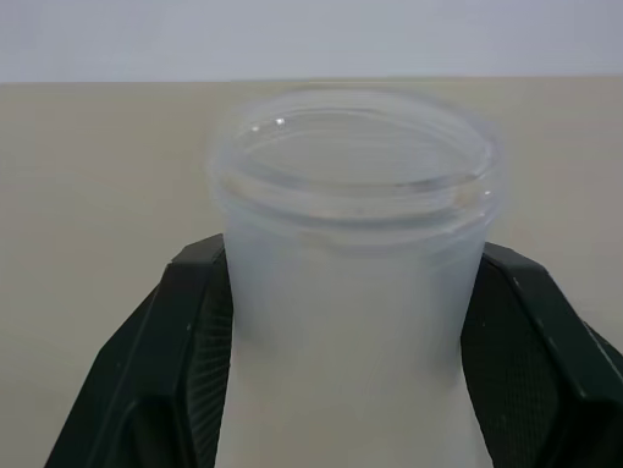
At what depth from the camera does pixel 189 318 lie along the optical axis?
64 mm

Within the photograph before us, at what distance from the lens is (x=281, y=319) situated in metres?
0.077

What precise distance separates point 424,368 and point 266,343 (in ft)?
0.089

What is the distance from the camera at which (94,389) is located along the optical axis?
0.061m

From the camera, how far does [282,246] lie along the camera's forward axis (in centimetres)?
6.8

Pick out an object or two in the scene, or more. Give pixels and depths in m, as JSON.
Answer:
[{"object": "bottle", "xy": [353, 242], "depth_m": 0.064}]

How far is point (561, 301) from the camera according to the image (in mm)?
67

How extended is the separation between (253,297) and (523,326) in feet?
0.133

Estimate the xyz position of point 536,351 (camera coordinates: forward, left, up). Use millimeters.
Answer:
(63, -29, -15)

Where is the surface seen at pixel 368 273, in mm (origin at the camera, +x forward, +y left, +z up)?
(68, -8, -6)

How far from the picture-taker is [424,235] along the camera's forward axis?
6.8 centimetres

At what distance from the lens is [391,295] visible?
0.071m

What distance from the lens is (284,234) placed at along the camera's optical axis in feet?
0.218

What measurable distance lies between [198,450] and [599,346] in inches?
2.14
